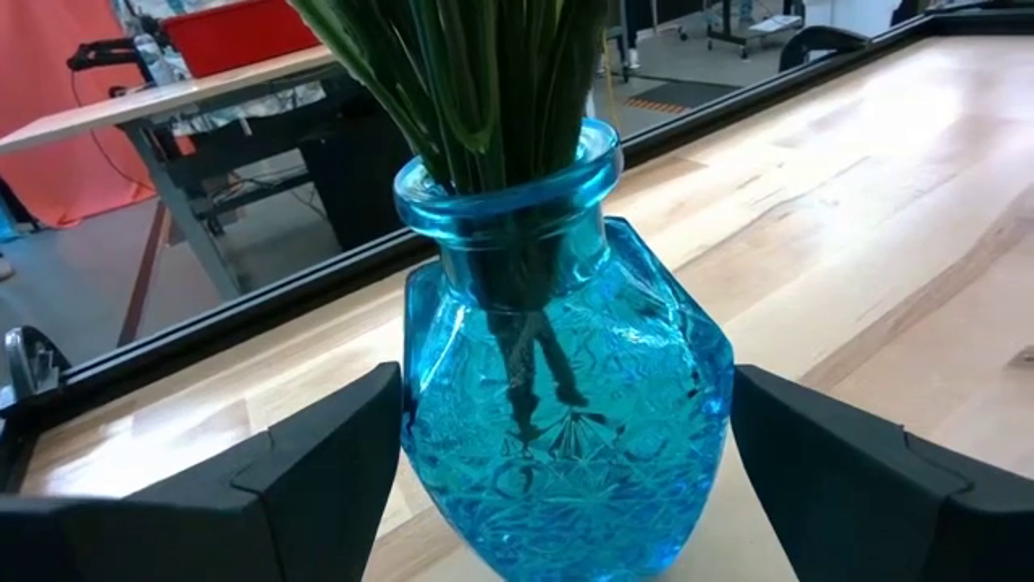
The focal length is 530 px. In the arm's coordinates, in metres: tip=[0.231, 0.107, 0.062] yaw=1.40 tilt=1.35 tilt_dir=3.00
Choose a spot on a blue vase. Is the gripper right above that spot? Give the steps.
Blue vase: pixel (569, 354)
Where the gripper would land: (569, 387)
Error right in the image ~ 0.000 m
Error up in the image ~ -0.008 m, after correcting for the viewing angle (in raw pixels, the point is above the landing spot)
Image right, in the arm's axes = (cos(yaw), sin(yaw)) = (cos(1.40), sin(1.40)) = (0.170, 0.985)
Image up, in the arm's axes = (-sin(yaw), cos(yaw)) = (-0.985, 0.170)
Move = error right * image right + error up * image up = 0.000 * (0.170, 0.985) + (-0.008) * (-0.985, 0.170) = (0.008, -0.001) m
Target = tip + move = (0.231, 0.107) + (0.008, -0.001) = (0.239, 0.106) m
Length of the move = sqrt(0.008**2 + (-0.001)**2) = 0.008 m
Lined up (within 0.02 m)? 0.008 < 0.02, so yes
